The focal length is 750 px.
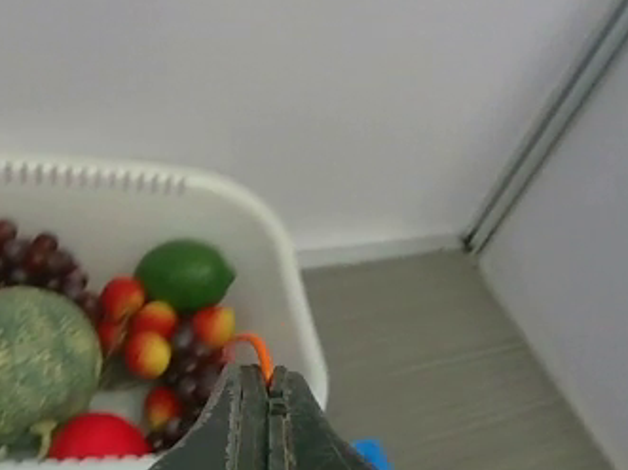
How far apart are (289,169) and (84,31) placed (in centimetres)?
25.7

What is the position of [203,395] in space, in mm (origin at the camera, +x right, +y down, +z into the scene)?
(-87, 126, 576)

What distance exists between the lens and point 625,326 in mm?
785

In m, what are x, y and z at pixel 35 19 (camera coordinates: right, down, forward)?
(-0.196, -0.150, 0.526)

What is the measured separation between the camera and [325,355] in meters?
0.748

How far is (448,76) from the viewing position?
743mm

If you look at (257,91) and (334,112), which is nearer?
(257,91)

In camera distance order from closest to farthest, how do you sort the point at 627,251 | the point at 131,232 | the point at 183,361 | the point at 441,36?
the point at 183,361 → the point at 131,232 → the point at 441,36 → the point at 627,251

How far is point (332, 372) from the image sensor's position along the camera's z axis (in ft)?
2.409

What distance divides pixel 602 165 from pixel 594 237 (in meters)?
0.077

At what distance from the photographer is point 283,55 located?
64.0 cm

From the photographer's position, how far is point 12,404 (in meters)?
0.497

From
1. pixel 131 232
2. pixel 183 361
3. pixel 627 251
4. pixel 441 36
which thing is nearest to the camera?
pixel 183 361

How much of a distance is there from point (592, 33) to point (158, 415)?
56.8 cm

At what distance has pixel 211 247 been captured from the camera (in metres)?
0.661

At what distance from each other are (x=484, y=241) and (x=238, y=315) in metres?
0.417

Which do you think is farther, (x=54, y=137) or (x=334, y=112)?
(x=334, y=112)

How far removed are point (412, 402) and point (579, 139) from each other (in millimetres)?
342

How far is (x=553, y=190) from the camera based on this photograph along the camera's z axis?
2.830 feet

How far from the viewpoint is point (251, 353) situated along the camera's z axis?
63.1cm

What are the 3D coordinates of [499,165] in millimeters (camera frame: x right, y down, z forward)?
(216, -79, 888)

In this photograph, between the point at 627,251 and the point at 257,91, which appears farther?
the point at 627,251

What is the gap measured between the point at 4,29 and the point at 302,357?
315 mm
